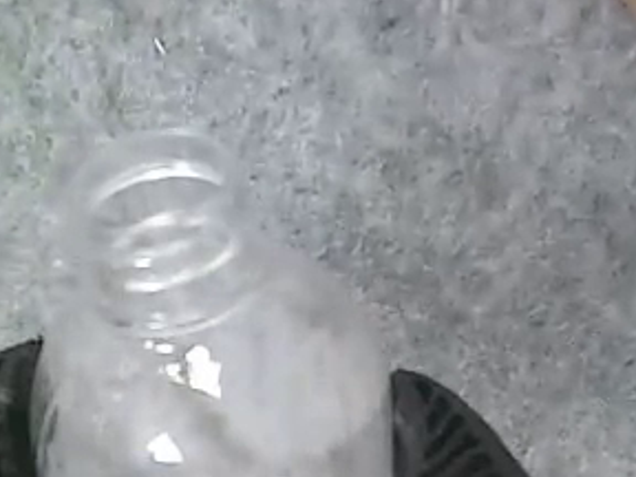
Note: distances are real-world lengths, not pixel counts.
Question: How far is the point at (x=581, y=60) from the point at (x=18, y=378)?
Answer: 4.7 inches.

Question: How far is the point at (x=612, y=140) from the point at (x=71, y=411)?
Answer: 4.6 inches.

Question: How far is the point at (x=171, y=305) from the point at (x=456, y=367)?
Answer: 3.3 inches.

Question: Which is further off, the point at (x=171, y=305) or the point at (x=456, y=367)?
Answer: The point at (x=456, y=367).

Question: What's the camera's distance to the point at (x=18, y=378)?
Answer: 4.9 inches.

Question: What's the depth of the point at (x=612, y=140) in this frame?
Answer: 7.6 inches.

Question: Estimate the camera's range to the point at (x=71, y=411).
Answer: 5.0 inches.

